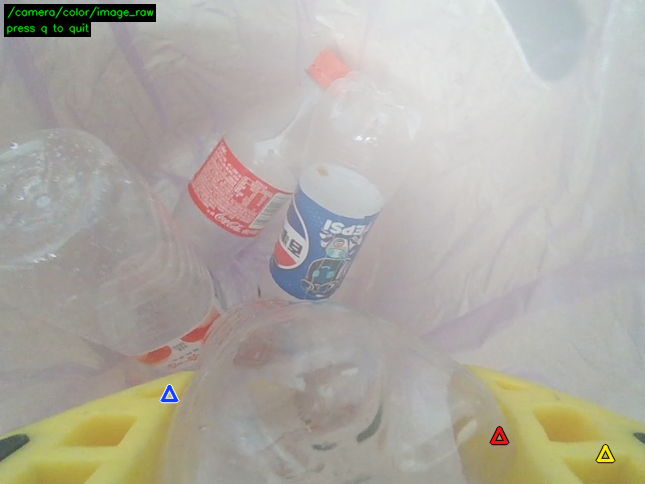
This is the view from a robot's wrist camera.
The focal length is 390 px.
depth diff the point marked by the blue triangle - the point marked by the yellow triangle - 0.8 in
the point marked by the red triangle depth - 2.7 in
